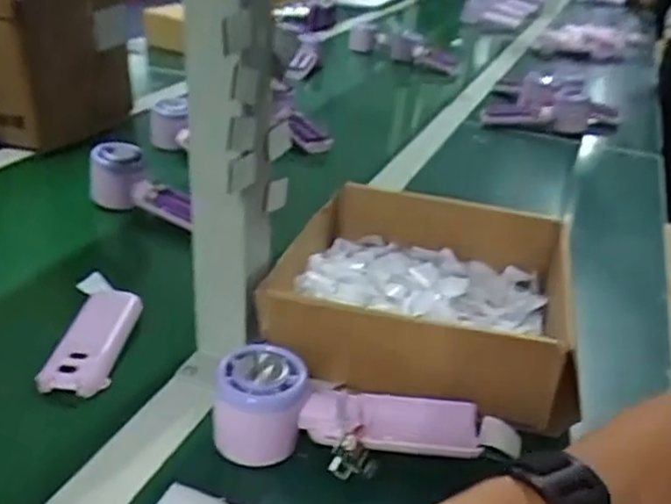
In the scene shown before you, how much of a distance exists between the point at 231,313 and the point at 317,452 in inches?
4.67

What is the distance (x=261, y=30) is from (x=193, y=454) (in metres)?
0.26

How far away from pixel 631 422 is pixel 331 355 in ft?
0.64

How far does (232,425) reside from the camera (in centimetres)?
42.0

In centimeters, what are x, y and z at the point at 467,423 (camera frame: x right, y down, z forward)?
(8.7, 11.2, 44.8)

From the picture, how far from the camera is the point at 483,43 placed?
1978 mm

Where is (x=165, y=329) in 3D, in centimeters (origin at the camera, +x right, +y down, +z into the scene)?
(-20.1, 9.2, 80.9)

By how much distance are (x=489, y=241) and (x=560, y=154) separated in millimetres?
555

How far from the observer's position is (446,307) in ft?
1.79

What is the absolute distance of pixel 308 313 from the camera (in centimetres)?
45.4

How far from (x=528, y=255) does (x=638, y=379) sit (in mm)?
181

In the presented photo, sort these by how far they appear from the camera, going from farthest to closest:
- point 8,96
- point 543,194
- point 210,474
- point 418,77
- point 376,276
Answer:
point 418,77 → point 543,194 → point 8,96 → point 376,276 → point 210,474

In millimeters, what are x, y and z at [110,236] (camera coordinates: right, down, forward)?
(-244, -17, 744)

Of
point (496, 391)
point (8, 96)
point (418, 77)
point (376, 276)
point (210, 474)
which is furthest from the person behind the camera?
point (418, 77)

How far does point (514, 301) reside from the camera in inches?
22.72

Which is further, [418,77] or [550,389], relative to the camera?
[418,77]

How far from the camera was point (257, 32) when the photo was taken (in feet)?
1.37

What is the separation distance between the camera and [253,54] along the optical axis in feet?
1.37

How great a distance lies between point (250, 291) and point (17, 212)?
0.56m

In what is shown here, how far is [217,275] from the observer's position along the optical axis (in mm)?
478

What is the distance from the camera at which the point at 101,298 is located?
0.54 metres

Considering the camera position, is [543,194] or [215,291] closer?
[215,291]
